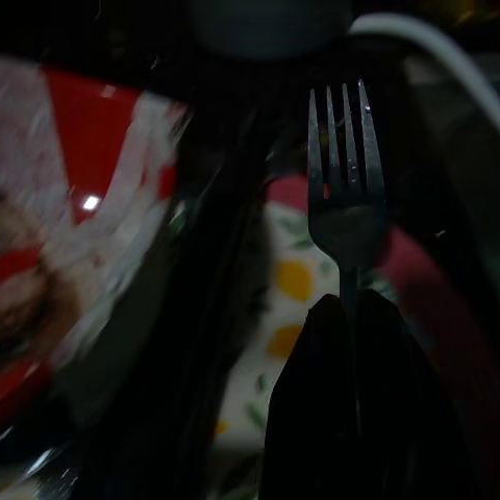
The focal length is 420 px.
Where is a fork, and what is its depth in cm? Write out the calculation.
Position in the image: (349, 224)
Edge pixels: (310, 235), (388, 227)
Size in the image = √((388 − 310)² + (235 − 227)²) = 78 px
Actual size ≈ 2.5 cm
Depth = focal length × actual size ÷ size in the image = 420 × 2.5 ÷ 78 = 13.5 cm
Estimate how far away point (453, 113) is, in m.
0.283
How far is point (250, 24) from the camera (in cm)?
23.0
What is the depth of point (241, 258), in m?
0.148
